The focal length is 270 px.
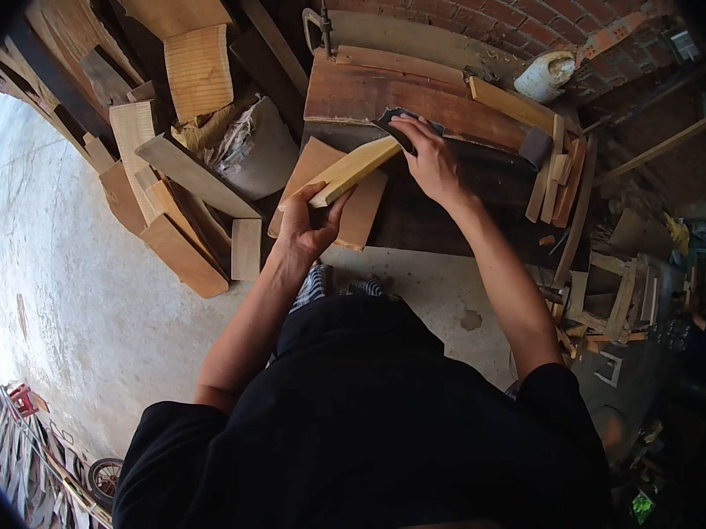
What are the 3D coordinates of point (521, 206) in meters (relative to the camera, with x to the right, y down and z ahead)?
(0.440, -0.152, 0.598)

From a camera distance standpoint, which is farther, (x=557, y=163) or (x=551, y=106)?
(x=551, y=106)

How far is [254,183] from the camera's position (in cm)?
95.3

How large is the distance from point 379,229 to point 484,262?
286mm

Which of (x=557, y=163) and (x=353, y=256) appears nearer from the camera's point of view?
(x=557, y=163)

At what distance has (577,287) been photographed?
1.330 meters

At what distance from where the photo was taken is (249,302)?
31.0cm

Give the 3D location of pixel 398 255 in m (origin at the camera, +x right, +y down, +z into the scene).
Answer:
(0.224, -0.044, 1.324)

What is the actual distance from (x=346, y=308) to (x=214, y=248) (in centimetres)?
97.1

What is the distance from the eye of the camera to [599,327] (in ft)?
3.584

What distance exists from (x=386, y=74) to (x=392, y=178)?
0.273m

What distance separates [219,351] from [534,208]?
73.5 cm

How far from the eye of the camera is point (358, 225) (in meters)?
0.549

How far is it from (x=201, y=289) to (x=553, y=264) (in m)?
1.410

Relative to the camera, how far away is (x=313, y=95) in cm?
53.1

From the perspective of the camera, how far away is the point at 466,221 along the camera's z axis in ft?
1.081

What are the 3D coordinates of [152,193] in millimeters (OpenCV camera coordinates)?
(-793, -281, 830)

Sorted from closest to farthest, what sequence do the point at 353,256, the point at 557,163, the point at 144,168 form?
the point at 557,163 → the point at 144,168 → the point at 353,256

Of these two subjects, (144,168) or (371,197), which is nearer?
(371,197)

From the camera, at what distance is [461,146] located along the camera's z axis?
1.875 ft

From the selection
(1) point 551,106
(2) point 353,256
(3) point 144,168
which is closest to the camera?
(1) point 551,106

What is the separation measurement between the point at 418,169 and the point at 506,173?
0.404m

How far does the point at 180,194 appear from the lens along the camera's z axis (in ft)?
2.938
